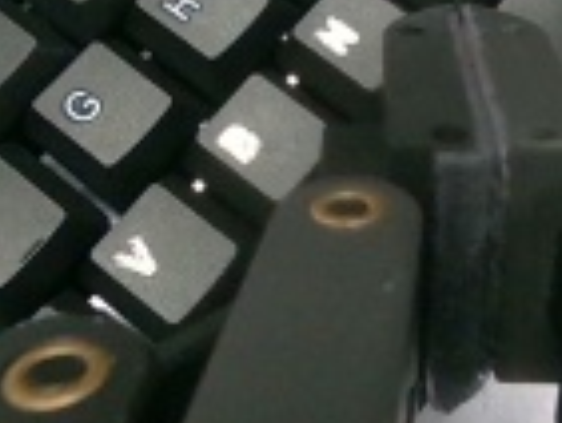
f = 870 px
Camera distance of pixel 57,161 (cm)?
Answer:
11.5 cm, roughly.
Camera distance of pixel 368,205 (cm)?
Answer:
7.6 cm, roughly.
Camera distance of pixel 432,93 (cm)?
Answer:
8.4 cm, roughly.
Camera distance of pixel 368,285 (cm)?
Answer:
6.6 cm, roughly.
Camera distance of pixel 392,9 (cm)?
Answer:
11.4 cm, roughly.
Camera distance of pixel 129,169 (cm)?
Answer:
11.1 cm, roughly.
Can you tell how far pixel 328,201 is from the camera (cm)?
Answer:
Roughly 7.7 cm from the viewpoint.
